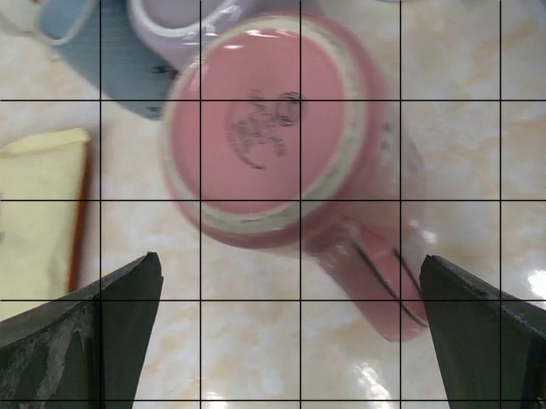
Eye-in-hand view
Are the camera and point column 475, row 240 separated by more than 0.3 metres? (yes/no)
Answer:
No.
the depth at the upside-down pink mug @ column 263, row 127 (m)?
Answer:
Its depth is about 0.147 metres.
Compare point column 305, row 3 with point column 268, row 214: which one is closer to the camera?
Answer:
That would be point column 268, row 214.
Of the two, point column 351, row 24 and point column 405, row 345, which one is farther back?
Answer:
Point column 351, row 24, by depth.
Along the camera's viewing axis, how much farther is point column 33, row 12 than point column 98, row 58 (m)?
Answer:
Estimated 0.059 metres.
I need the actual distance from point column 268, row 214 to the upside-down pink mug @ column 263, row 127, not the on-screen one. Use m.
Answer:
approx 0.030 metres
